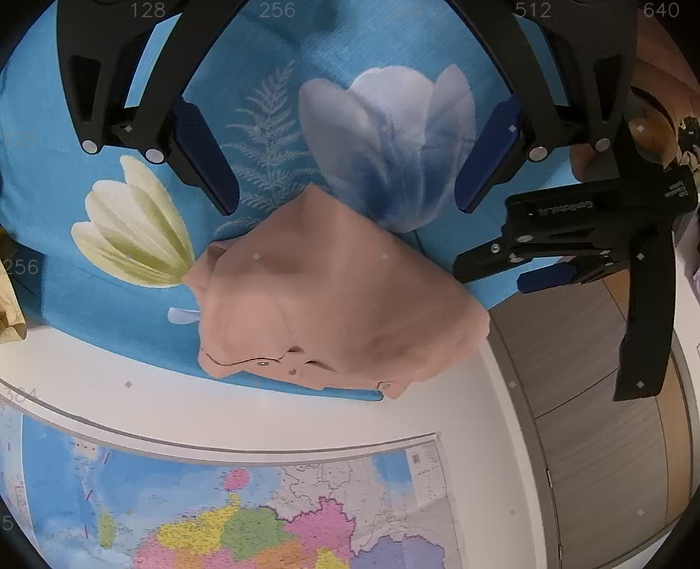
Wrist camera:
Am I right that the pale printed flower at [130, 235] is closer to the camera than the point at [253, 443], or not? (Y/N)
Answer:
Y
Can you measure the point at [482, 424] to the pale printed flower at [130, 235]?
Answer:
Close to 102.2cm.
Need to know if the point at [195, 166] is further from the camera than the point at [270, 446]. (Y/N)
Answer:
N
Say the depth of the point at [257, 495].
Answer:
I'd say 24.2cm.
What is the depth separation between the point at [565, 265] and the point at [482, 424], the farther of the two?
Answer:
64.1cm farther.
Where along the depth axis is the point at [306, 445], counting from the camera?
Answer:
It's 34.0cm away.
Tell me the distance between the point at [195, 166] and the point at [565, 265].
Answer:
My estimate is 18.8cm.
